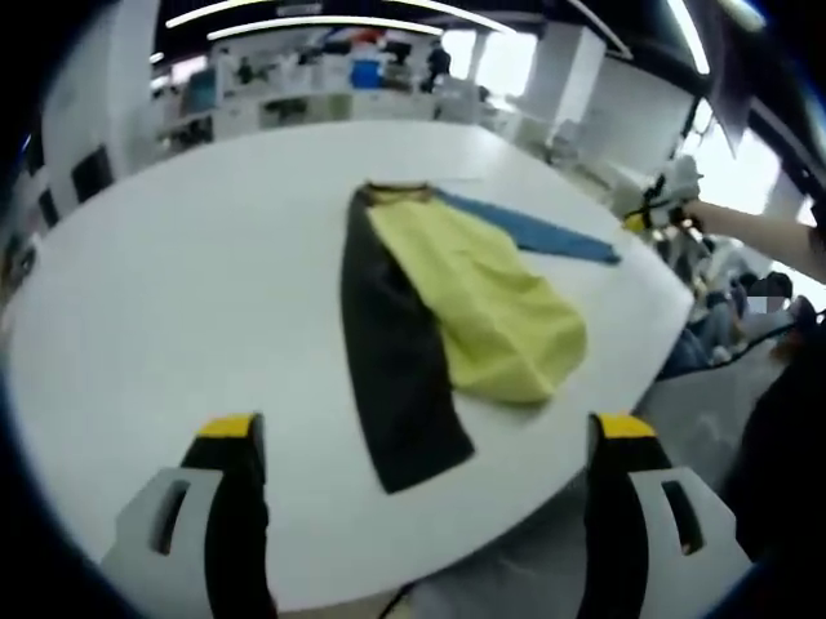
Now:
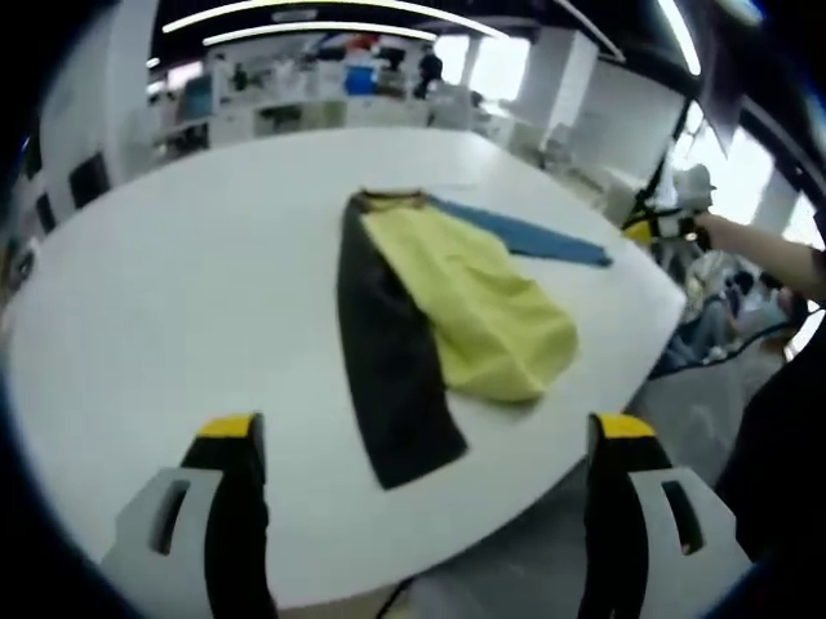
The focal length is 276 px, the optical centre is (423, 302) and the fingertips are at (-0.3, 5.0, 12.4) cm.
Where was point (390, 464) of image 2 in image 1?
[394, 466]
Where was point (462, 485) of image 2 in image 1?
[468, 488]
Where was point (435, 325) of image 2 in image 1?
[441, 322]
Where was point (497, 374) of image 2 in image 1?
[506, 375]
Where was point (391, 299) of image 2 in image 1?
[396, 294]
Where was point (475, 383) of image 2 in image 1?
[483, 384]
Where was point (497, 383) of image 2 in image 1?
[506, 384]
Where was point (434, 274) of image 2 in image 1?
[440, 268]
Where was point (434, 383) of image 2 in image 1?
[440, 382]
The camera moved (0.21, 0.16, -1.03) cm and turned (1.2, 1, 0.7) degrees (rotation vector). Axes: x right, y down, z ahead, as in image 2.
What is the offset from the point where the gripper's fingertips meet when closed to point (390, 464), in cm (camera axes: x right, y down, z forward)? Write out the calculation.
Match in image 1: (394, 466)
Lens distortion: large, but it has little effect on this depth
Corrected for the turn = (394, 466) rotated by (-1.2, -1, -0.7) degrees = (391, 475)
Parallax in y = 475 − 464 = 11 px
Pixels from centre = 475 − 302 = 173 px
Depth = (focal length × move down − pixels from centre × move ahead) / parallax = (276 × 0.16 − 173 × (-1.03)) / 11 = (44.16 − (-178.19)) / 11 = 222.35 / 11 = 20.2 cm
Right of the camera ≈ -2.7 cm
Down from the camera ≈ 13.7 cm
Offset = (right, down, depth) − fingertips = (-2.7, 13.7, 20.2) − (-0.3, 5.0, 12.4) = (-2.4, 8.7, 7.8) cm
Between the fingers? no
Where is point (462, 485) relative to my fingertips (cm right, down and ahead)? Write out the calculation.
Match in image 1: (468, 488)
Lens distortion: too large to triangulate
Estimated depth ≈ 20.6 cm
Right of the camera ≈ 3.5 cm
Down from the camera ≈ 16.5 cm
Offset = (right, down, depth) − fingertips = (3.5, 16.5, 20.6) − (-0.3, 5.0, 12.4) = (3.8, 11.5, 8.2) cm
Between the fingers? no
